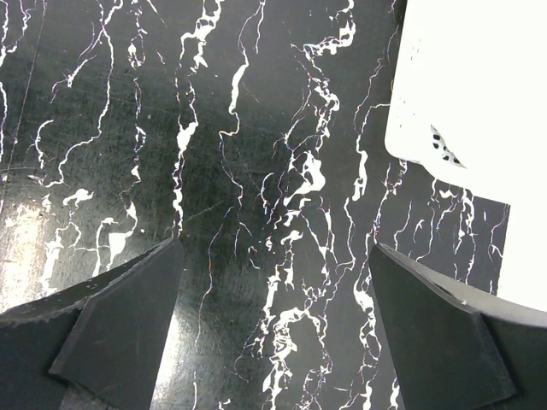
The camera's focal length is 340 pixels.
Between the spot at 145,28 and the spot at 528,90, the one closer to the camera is the spot at 145,28.
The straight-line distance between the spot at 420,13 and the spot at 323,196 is 9 in.
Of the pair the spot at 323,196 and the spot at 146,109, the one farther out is the spot at 323,196.
